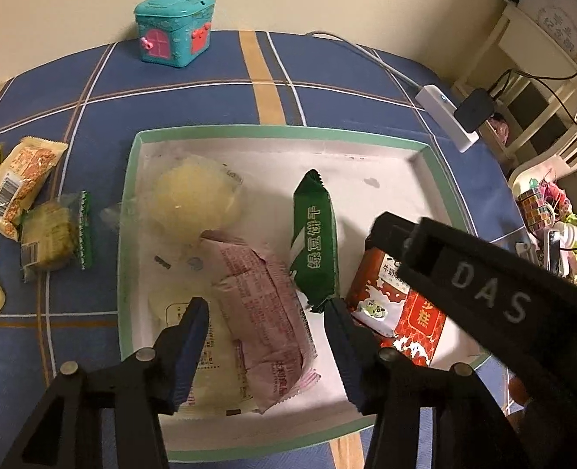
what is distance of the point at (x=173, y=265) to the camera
Roughly 15.0 cm from the viewpoint.
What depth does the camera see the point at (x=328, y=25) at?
Looks like 34.3 cm.
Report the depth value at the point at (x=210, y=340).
The camera is 14.3 cm from the point at (x=210, y=340).
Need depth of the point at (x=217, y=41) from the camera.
That's 29.5 cm.
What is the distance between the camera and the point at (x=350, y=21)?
Estimated at 34.0 cm.
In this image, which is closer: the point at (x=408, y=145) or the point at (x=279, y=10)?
The point at (x=408, y=145) is closer.
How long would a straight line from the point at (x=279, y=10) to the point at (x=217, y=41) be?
My estimate is 11.5 cm.
